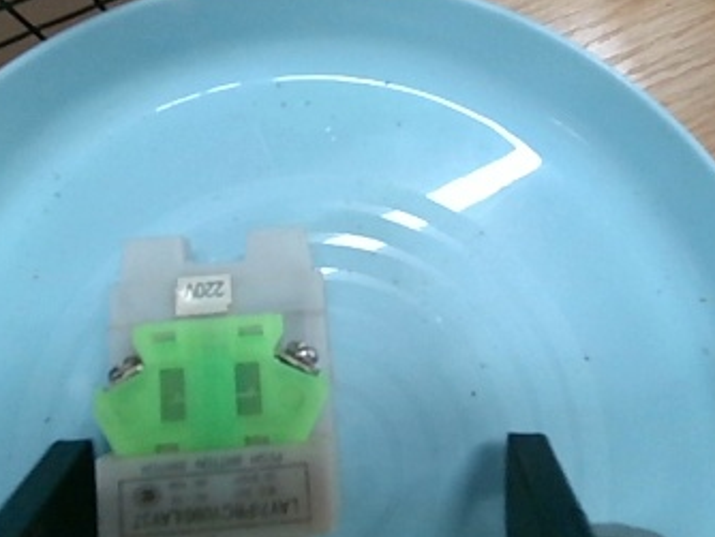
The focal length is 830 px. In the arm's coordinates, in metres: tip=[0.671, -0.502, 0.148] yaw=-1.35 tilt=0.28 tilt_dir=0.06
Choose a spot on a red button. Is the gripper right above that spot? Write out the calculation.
Red button: at (213, 401)
Going straight down, the gripper lands at: (303, 466)
Error right in the picture ~ -0.014 m
Error up in the picture ~ 0.016 m
Picture right, in the arm's axes = (cos(yaw), sin(yaw)) = (cos(-1.35), sin(-1.35)) = (0.219, -0.976)
Picture up, in the arm's axes = (-sin(yaw), cos(yaw)) = (0.976, 0.219)
Move = error right * picture right + error up * picture up = -0.014 * (0.219, -0.976) + 0.016 * (0.976, 0.219) = (0.013, 0.017) m
Target = tip + move = (0.671, -0.502) + (0.013, 0.017) = (0.684, -0.485) m
Length of the move = sqrt(0.013**2 + 0.017**2) = 0.021 m
Lined up (within 0.02 m)? 0.021 >= 0.02, so no
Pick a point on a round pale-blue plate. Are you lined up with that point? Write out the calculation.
Round pale-blue plate: at (561, 249)
Going straight down, the gripper lands at: (303, 466)
Error right in the picture ~ 0.053 m
Error up in the picture ~ 0.043 m
Picture right, in the arm's axes = (cos(yaw), sin(yaw)) = (cos(-1.35), sin(-1.35)) = (0.219, -0.976)
Picture up, in the arm's axes = (-sin(yaw), cos(yaw)) = (0.976, 0.219)
Move = error right * picture right + error up * picture up = 0.053 * (0.219, -0.976) + 0.043 * (0.976, 0.219) = (0.054, -0.042) m
Target = tip + move = (0.671, -0.502) + (0.054, -0.042) = (0.725, -0.544) m
Length of the move = sqrt(0.054**2 + (-0.042)**2) = 0.068 m
Lined up (within 0.02 m)? 0.068 >= 0.02, so no
